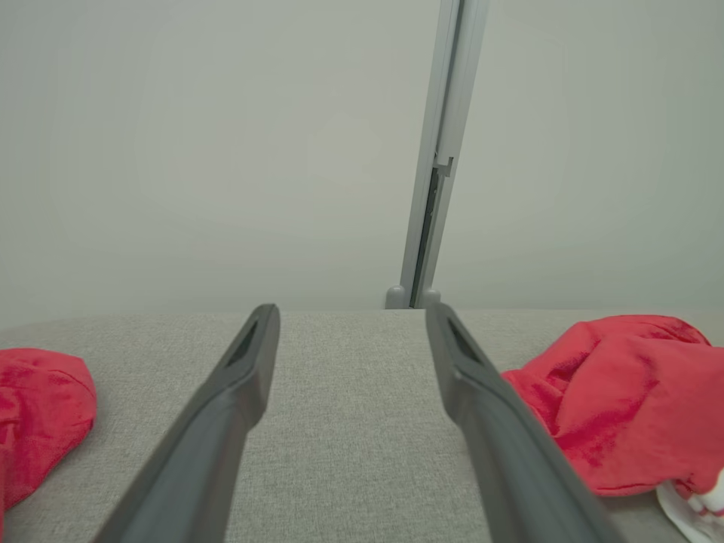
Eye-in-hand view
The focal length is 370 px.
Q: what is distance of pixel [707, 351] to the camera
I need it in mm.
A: 269 mm
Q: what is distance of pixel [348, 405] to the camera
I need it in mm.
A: 287 mm
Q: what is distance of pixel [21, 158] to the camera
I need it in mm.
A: 591 mm
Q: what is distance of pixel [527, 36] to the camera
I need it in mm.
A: 611 mm
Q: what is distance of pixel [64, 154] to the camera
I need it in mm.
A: 599 mm
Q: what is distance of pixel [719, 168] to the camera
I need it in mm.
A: 747 mm
